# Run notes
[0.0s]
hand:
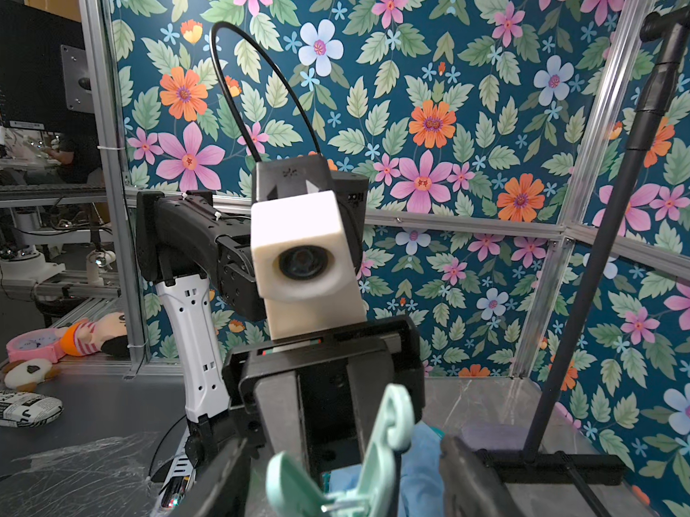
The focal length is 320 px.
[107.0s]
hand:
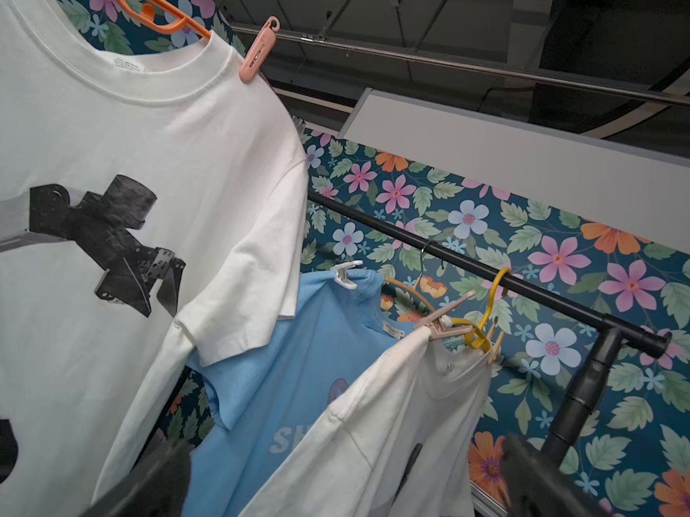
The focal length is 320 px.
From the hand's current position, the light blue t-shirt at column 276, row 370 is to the left.
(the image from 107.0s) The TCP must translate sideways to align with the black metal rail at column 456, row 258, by one hundred sixty-six millimetres to the right.
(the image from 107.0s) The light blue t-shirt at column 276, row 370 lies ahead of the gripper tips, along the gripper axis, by two hundred twenty-seven millimetres.
